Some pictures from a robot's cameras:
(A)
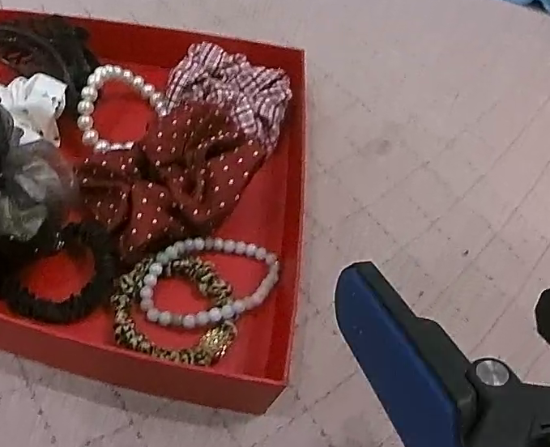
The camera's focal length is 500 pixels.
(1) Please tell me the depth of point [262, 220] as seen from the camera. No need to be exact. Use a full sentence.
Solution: The depth of point [262, 220] is 270 mm.
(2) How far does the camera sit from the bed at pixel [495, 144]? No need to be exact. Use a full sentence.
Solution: The scene depth at the bed at pixel [495, 144] is 353 mm.
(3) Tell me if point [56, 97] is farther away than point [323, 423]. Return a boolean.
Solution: true
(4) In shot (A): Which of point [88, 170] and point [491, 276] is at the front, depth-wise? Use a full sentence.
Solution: Comparing how far point [88, 170] and point [491, 276] are from the camera, the nearer is point [88, 170].
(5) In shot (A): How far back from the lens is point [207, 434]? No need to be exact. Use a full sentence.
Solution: The camera is separated from point [207, 434] by 196 mm.
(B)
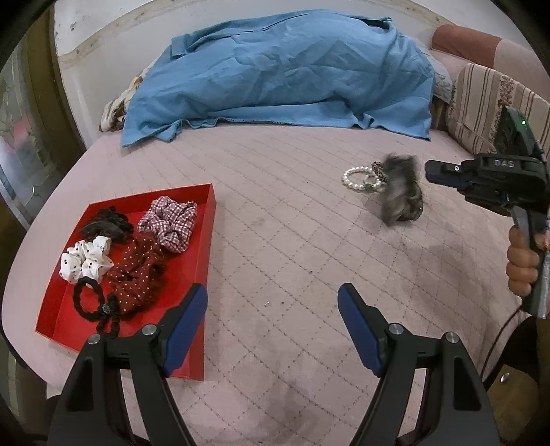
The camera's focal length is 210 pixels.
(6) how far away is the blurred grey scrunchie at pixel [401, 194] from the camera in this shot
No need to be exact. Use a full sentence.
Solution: In camera coordinates, the blurred grey scrunchie at pixel [401, 194] has a depth of 235 mm.
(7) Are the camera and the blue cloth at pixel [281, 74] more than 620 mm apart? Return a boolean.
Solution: false
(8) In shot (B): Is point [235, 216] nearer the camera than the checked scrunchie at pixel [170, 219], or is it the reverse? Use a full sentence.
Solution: When point [235, 216] and the checked scrunchie at pixel [170, 219] are compared by distance to the camera, the closer is the checked scrunchie at pixel [170, 219].
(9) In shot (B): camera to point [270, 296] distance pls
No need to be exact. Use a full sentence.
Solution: The camera's distance to point [270, 296] comes out to 199 mm.
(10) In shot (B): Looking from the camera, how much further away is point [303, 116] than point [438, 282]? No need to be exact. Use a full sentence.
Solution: The additional distance from the camera to point [303, 116], beyond point [438, 282], is 301 mm.
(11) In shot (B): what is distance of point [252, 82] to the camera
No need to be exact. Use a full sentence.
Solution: The distance from the camera to point [252, 82] is 450 mm.
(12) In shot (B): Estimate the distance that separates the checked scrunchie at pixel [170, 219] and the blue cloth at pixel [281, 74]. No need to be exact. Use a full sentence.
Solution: The Euclidean distance from the checked scrunchie at pixel [170, 219] to the blue cloth at pixel [281, 74] measures 463 mm.
